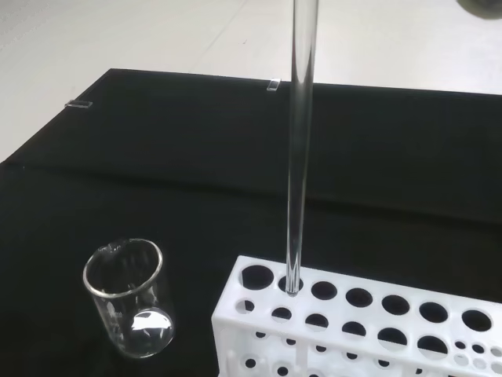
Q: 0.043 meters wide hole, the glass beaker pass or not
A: no
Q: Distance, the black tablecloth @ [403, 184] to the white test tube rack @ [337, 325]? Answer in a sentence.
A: The distance separating the black tablecloth @ [403, 184] and the white test tube rack @ [337, 325] is roughly 0.309 meters.
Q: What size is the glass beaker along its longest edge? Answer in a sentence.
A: Tip to tip, the glass beaker measures about 0.111 meters.
